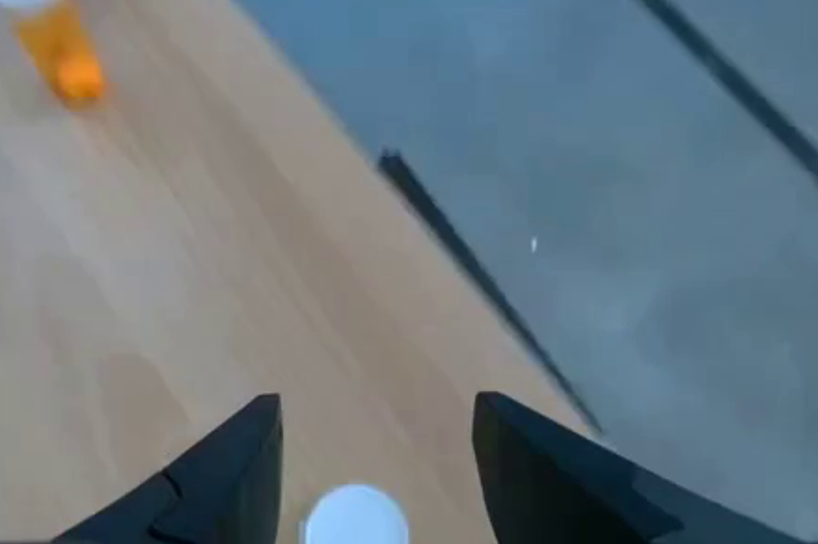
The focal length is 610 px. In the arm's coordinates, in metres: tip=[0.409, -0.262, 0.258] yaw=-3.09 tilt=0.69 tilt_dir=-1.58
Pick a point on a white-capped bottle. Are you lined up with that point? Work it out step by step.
White-capped bottle: at (356, 535)
Going straight down, the gripper lands at: (347, 465)
Offset right in the picture ≈ -0.002 m
Offset up in the picture ≈ -0.022 m
Picture right, in the arm's axes = (cos(yaw), sin(yaw)) = (cos(-3.09), sin(-3.09)) = (-0.999, -0.052)
Picture up, in the arm's axes = (-sin(yaw), cos(yaw)) = (0.052, -0.999)
Move = offset right × picture right + offset up × picture up = -0.002 × (-0.999, -0.052) + (-0.022) × (0.052, -0.999) = (0.001, 0.022) m
Target = tip + move = (0.409, -0.262) + (0.001, 0.022) = (0.410, -0.240) m
Distance to move = √(0.001² + 0.022²) = 0.022 m
Lined up (within 0.02 m)? 0.022 ≥ 0.02, so no
